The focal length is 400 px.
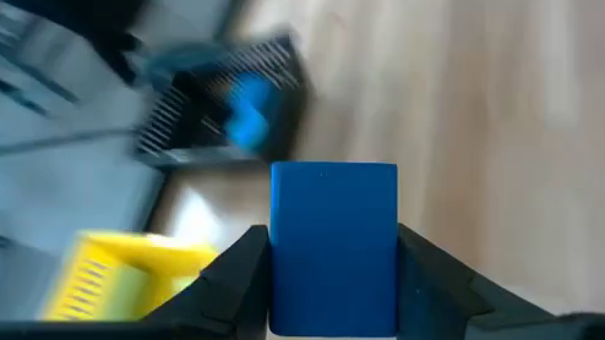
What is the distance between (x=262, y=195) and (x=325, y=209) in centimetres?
22.5

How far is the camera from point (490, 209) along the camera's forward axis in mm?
219

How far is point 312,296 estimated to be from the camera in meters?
0.089

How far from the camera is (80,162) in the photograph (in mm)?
1525

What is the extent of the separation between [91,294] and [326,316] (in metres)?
0.286

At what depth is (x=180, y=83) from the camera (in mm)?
399

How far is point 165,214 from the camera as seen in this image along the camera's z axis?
0.366 metres

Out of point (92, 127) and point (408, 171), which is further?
point (92, 127)

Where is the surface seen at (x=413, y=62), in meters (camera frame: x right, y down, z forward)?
(0.083, -0.081, 0.302)

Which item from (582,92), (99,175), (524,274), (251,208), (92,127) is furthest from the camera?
(92,127)

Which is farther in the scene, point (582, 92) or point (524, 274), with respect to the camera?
point (582, 92)

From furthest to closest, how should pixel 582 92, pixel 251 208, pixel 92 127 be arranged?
pixel 92 127 > pixel 251 208 > pixel 582 92

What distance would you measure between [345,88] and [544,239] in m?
0.185

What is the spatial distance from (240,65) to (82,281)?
0.734 ft

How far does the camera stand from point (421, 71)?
0.963 feet

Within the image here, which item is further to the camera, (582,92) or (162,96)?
(162,96)

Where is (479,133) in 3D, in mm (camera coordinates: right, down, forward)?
(108, -22, 245)

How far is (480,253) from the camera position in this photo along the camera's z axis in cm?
21.0

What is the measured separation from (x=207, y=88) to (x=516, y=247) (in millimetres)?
310

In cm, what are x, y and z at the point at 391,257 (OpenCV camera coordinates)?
(2.0, 2.0, 9.1)

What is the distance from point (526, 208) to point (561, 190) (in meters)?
0.019

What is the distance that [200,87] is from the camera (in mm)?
402

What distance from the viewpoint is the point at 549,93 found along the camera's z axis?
23.4 cm
